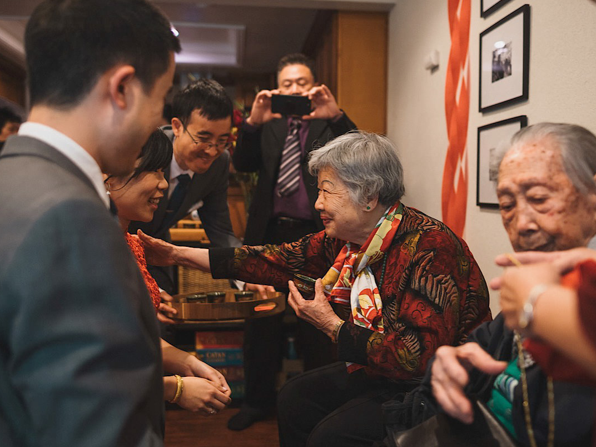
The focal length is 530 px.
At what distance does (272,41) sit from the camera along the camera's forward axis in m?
5.83

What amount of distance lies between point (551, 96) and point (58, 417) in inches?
70.0

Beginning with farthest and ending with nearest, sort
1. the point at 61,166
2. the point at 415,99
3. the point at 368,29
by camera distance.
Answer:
the point at 368,29 → the point at 415,99 → the point at 61,166

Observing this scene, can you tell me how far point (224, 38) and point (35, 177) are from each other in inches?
215

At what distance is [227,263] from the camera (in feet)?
6.66

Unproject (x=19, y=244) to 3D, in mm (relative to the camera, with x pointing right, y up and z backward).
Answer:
(-351, -27, -678)

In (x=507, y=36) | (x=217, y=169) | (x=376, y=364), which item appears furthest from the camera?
(x=217, y=169)

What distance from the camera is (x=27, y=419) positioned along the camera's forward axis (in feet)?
2.43

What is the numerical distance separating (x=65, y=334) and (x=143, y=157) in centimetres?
101

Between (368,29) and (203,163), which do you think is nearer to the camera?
(203,163)

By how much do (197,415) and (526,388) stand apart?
232cm

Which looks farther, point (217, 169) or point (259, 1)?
point (259, 1)

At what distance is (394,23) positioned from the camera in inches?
150

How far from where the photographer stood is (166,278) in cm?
231

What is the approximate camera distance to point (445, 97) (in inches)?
110

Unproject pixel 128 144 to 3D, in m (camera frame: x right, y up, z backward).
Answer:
(-0.27, 0.13, -0.85)

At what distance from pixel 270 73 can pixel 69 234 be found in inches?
274

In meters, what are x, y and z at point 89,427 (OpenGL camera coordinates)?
(-0.26, -0.26, -0.67)

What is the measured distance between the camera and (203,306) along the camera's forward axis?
208 centimetres

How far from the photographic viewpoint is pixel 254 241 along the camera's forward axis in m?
2.77

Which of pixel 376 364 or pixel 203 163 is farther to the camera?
pixel 203 163

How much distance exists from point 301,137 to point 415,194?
3.16ft

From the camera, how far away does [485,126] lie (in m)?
2.31
